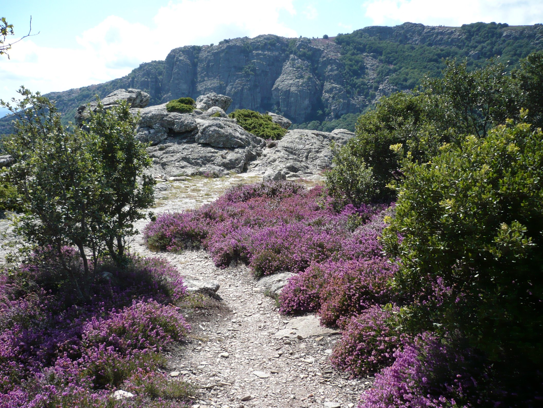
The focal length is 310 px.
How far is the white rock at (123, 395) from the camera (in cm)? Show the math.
Edge pixels: (112, 396), (131, 392)
Physical span ≈ 24.0 cm
Span in the image = √((131 − 112)² + (396 − 392)²) = 19 px
Distance from the camera = focal length × physical span / span in the image = 310 × 24.0 / 19 = 391.6 cm
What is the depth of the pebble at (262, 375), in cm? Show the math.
Edge pixels: (252, 373), (269, 375)
Physical span ≈ 26.7 cm
Span in the image = √((269 − 252)² + (375 − 373)²) = 17 px
Distance from the camera = focal length × physical span / span in the image = 310 × 26.7 / 17 = 486.9 cm
